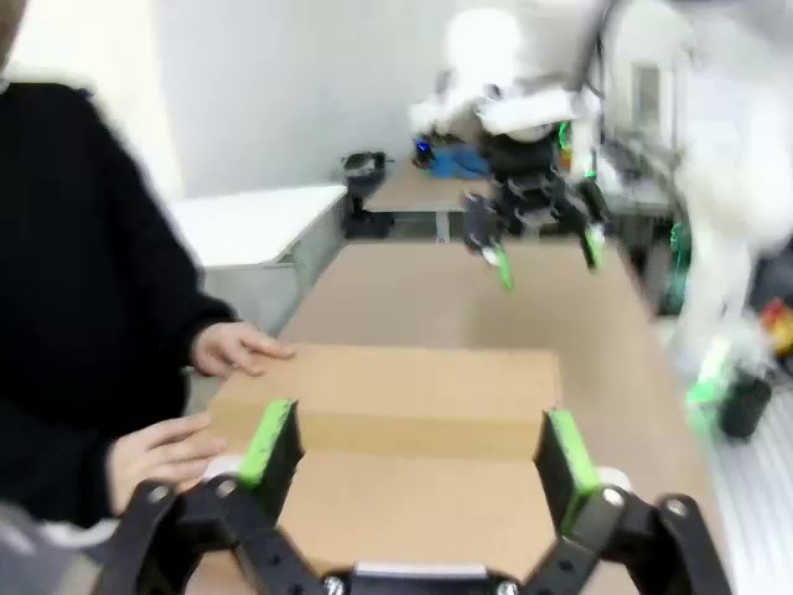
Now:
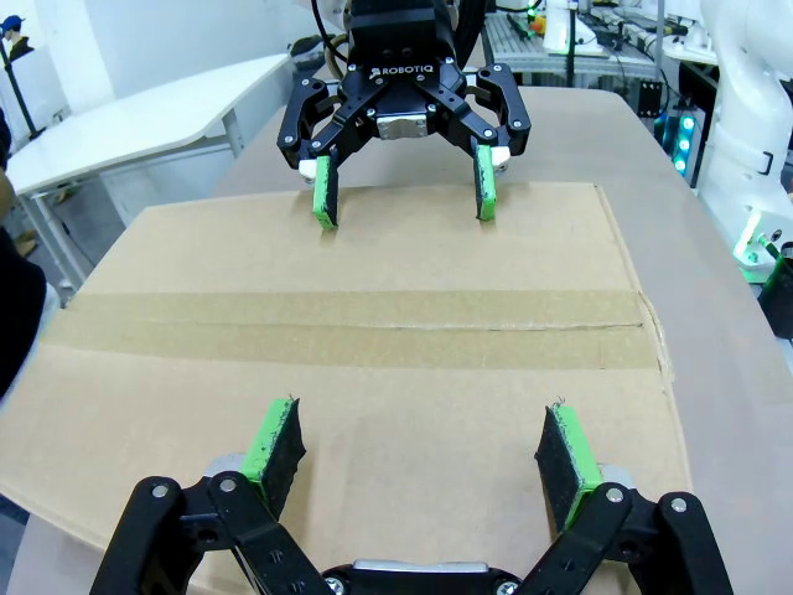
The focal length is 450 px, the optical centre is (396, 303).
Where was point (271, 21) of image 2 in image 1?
[328, 135]
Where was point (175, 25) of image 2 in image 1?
[242, 133]
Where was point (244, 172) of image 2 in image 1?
[316, 306]
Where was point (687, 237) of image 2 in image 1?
[640, 381]
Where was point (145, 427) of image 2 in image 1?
hidden
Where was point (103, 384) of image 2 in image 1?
hidden
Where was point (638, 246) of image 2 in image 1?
[601, 388]
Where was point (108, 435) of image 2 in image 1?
hidden
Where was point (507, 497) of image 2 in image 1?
[471, 522]
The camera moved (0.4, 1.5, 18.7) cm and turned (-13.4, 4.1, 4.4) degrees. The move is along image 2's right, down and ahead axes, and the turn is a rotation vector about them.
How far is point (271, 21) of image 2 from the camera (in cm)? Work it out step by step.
Match in image 1: (328, 135)
Lens distortion: too large to triangulate
Depth ≈ 247.3 cm
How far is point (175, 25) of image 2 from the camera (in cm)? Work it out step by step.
Match in image 1: (242, 133)
Lens distortion: too large to triangulate
Depth ≈ 164.8 cm
